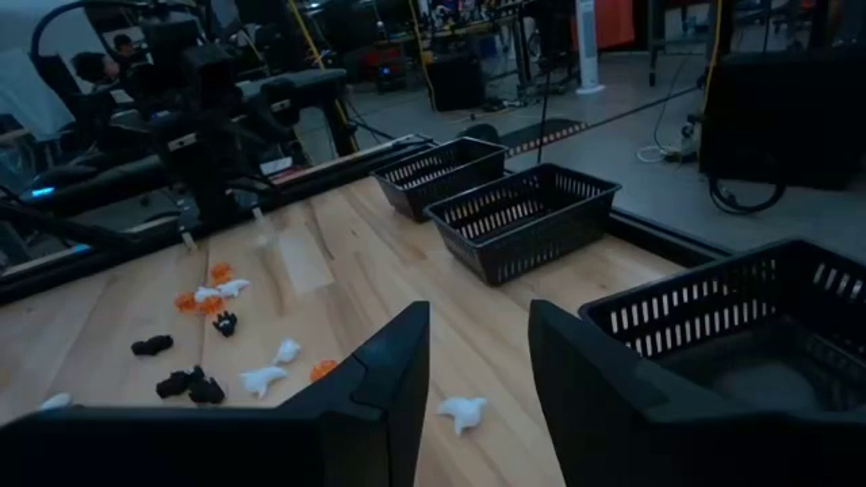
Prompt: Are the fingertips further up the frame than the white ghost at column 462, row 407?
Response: Yes.

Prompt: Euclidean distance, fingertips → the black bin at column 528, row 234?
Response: 270mm.

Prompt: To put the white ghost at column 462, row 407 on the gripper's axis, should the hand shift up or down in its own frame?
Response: Down.

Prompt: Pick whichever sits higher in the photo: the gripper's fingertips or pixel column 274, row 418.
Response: The gripper's fingertips.

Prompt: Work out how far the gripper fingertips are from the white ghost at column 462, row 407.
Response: 191mm.

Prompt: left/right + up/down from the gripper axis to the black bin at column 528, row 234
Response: 65mm right, 66mm down.

